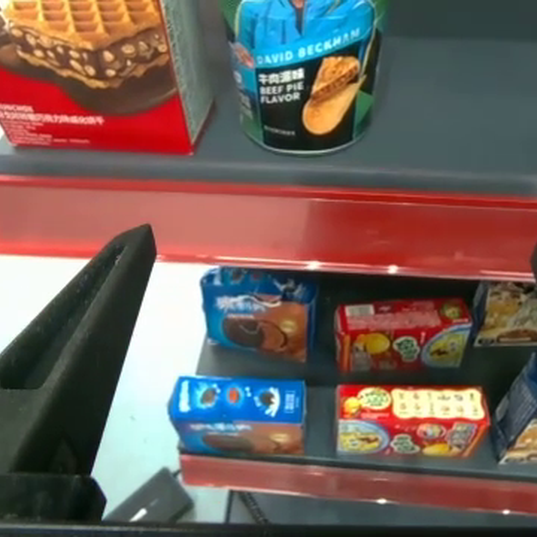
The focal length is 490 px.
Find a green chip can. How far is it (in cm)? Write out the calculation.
Pixel: (305, 75)
Edges: (234, 77), (373, 77)
Apparent span = 373 - 234 = 139 px
True span ≈ 6.0 cm
Depth = focal length · true span / apparent span = 490 · 6.0 / 139 = 21.2 cm
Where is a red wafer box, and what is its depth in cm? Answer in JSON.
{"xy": [72, 75], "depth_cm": 20.1}
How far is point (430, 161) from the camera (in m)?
0.220
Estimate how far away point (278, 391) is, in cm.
47.5
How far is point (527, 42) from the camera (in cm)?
29.2
